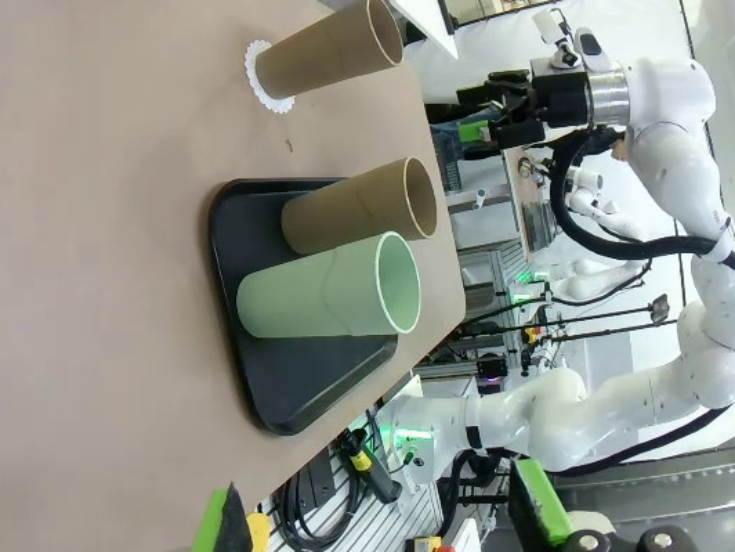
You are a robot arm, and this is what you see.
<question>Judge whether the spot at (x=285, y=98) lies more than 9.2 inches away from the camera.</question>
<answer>Yes</answer>
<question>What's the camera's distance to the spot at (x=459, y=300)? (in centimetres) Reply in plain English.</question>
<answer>The depth of the spot at (x=459, y=300) is 105.9 centimetres.</answer>
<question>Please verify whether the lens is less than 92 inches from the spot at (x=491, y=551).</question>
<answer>No</answer>
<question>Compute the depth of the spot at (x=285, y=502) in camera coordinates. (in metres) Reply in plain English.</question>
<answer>From the lens, the spot at (x=285, y=502) is about 0.672 metres away.</answer>
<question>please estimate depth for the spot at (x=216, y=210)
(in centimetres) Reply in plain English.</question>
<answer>The distance from the camera to the spot at (x=216, y=210) is 44.5 centimetres.</answer>
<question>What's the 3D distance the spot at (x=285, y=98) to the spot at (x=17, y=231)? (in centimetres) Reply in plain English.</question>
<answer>The direct distance between the spot at (x=285, y=98) and the spot at (x=17, y=231) works out to 37.8 centimetres.</answer>
